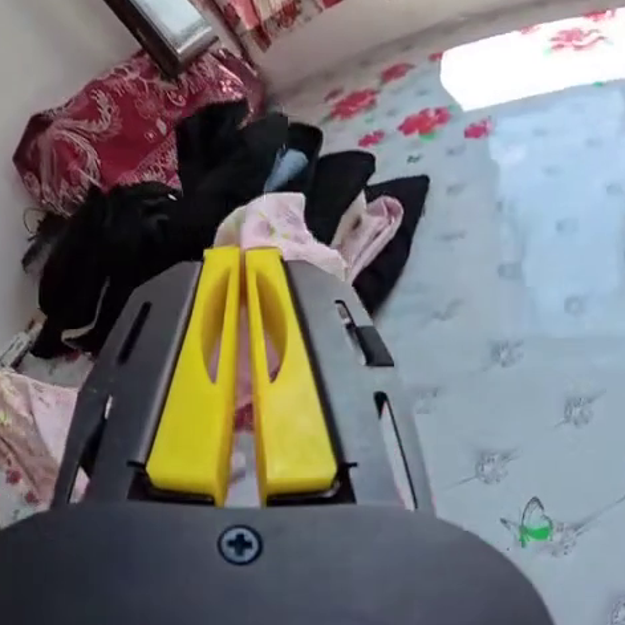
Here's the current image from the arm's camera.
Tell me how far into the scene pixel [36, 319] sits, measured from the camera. about 165.2 centimeters
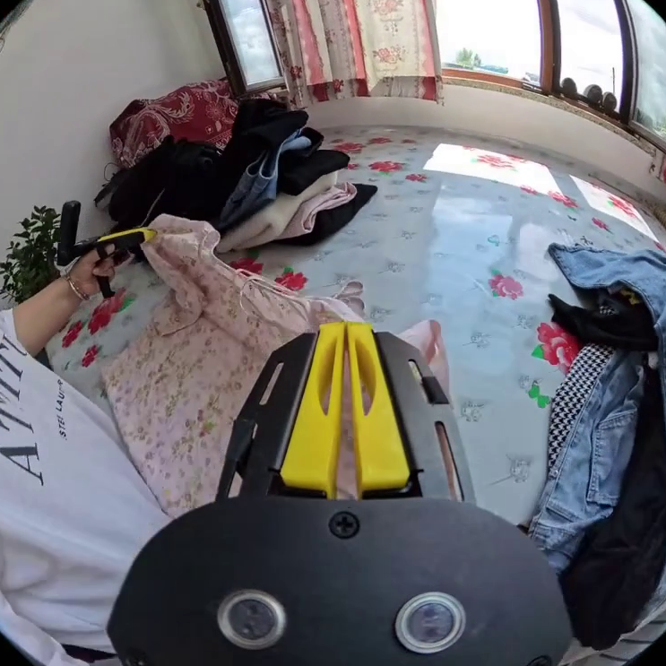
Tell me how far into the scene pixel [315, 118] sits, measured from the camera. about 170.0 centimeters
